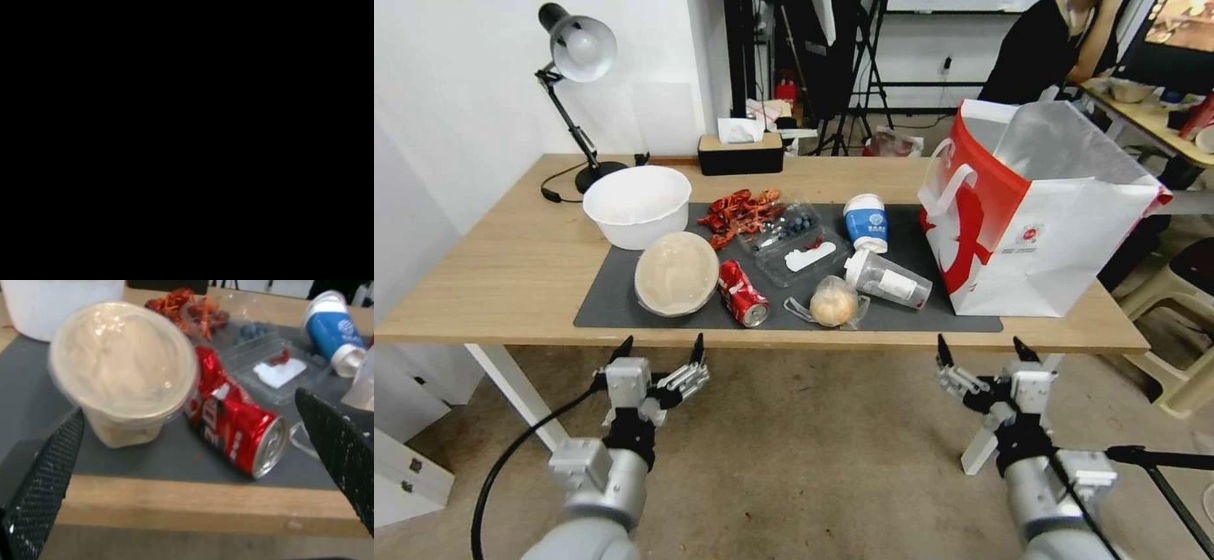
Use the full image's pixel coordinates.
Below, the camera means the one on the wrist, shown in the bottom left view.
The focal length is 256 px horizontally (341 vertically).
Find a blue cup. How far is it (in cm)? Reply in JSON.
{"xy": [331, 332], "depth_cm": 45.5}
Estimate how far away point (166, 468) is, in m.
0.24
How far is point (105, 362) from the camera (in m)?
0.30
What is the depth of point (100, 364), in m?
0.29
